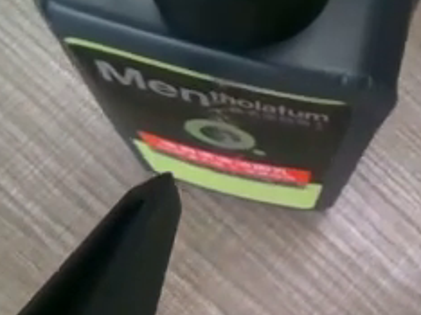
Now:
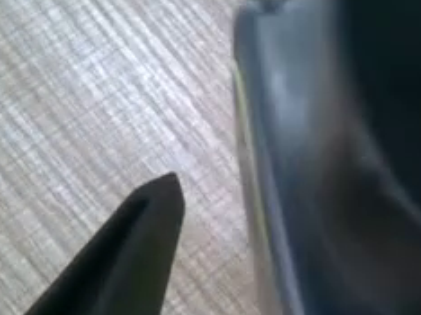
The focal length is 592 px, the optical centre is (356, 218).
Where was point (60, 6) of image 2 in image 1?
out of view
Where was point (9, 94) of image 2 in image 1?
out of view
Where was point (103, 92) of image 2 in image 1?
out of view
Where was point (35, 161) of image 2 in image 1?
out of view
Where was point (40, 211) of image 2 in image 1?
out of view
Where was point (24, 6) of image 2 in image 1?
out of view
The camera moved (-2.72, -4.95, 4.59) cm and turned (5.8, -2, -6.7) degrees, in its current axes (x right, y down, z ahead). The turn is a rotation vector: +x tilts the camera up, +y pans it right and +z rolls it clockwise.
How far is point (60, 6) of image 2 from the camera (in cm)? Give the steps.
Same point in image 1: out of view, so can't triangulate
Depth by eye ≈ 17.0 cm
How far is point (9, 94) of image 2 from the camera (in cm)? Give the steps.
Same point in image 1: out of view, so can't triangulate
Depth by eye ≈ 15.9 cm
